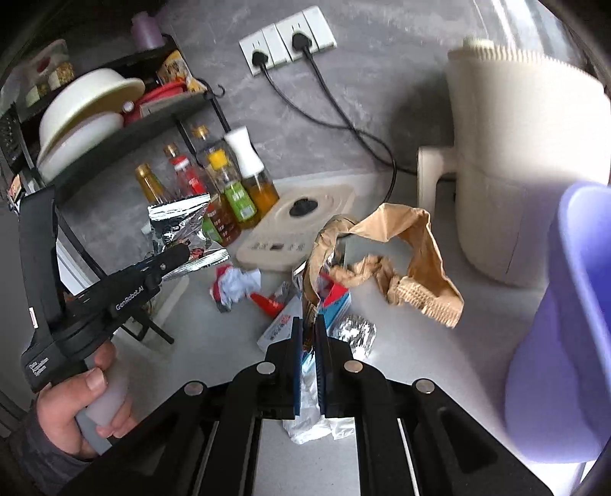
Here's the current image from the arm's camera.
the spot at pixel (160, 309) distance from viewpoint - 37 cm
the spot at pixel (190, 113) distance from viewpoint - 44 cm
the spot at pixel (344, 137) distance from viewpoint - 39 cm
the spot at pixel (465, 119) distance from viewpoint - 16 cm
